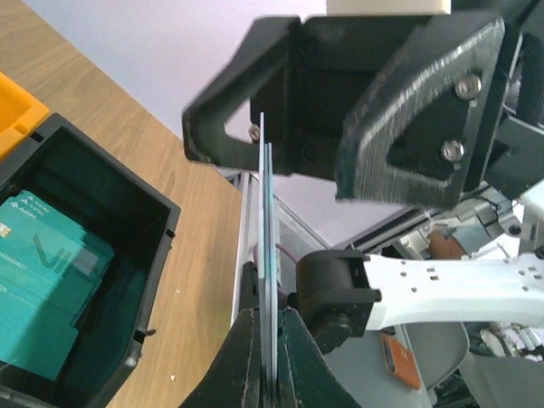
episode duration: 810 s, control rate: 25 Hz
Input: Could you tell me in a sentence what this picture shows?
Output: A wrist-camera view looks past dark gripper parts at a wooden surface with a black bin holding a teal package, with a white and black robot arm and a cluttered room beyond.
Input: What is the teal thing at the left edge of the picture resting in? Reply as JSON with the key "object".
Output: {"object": "black bin"}
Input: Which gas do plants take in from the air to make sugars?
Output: Carbon dioxide
Input: Which is further off, pixel (x=415, y=317) or pixel (x=238, y=326)?
Output: Pixel (x=415, y=317).
Input: Which is nearest the camera out of pixel (x=415, y=342) and pixel (x=394, y=126)?
Output: Pixel (x=394, y=126).
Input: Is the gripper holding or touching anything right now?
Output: The gripper doesn't appear to be holding anything that can be clearly made out.
Input: Which of the two, the bins at (x=116, y=173) or pixel (x=408, y=128), is further from the camera?
Output: The bins at (x=116, y=173).
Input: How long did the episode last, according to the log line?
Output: The episode lasted 810 s.
